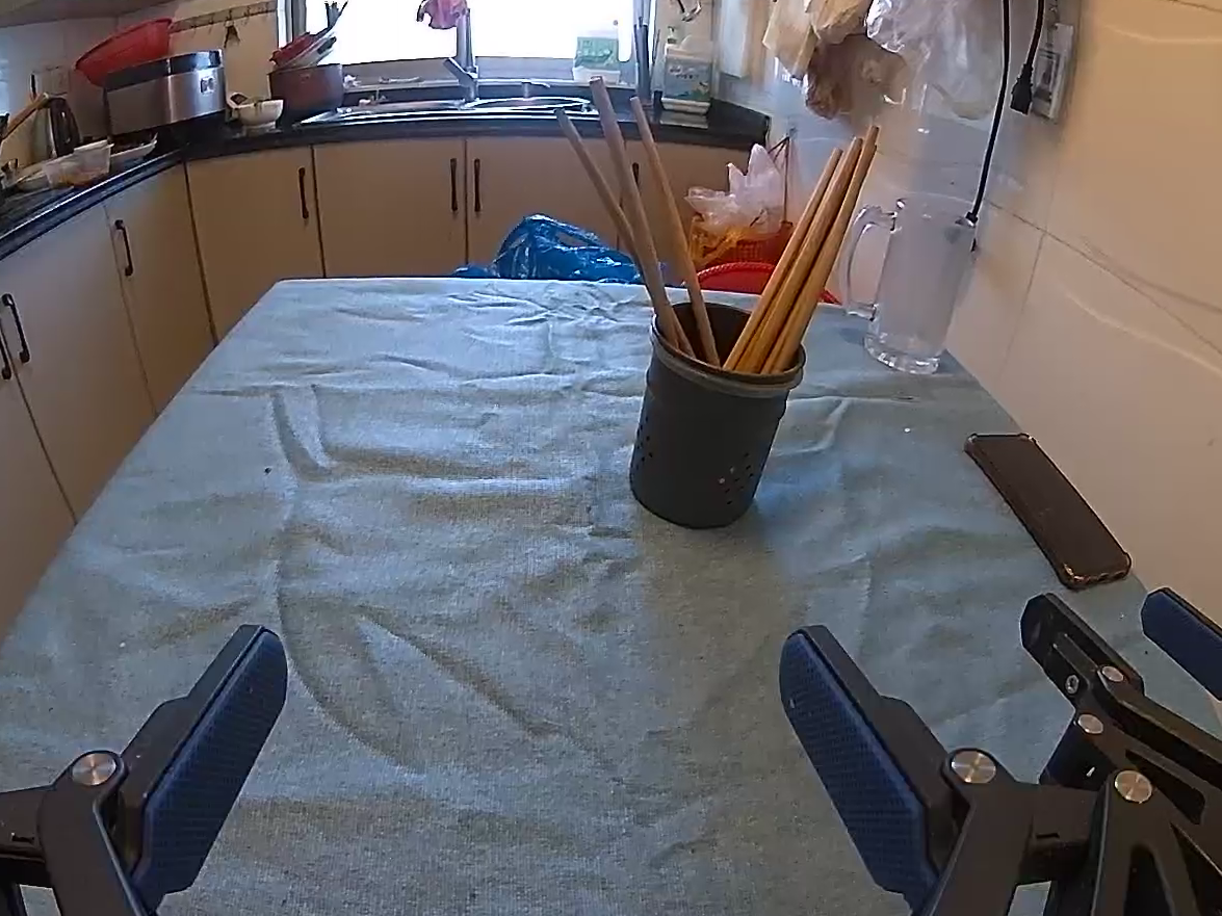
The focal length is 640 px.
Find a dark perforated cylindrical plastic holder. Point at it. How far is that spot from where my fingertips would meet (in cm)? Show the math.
Where the fingertips would meet: at (534, 619), depth ≈ 13.1 cm
Dark perforated cylindrical plastic holder: at (709, 423), depth ≈ 31.1 cm
Ahead = object depth - fingertip depth = 31.1 - 13.1 = 18.0 cm
Right of the fingertips ≈ 8.7 cm
Down from the fingertips ≈ -4.9 cm
Total distance = sqrt(ahead^2 + right^2 + down^2) = sqrt(18.0^2 + 8.7^2 + (-4.9)^2) = 20.6 cm
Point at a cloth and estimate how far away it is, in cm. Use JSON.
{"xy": [537, 845], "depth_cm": 20.3}
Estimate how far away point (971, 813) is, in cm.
5.8
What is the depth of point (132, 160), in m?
1.15
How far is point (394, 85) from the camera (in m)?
1.75
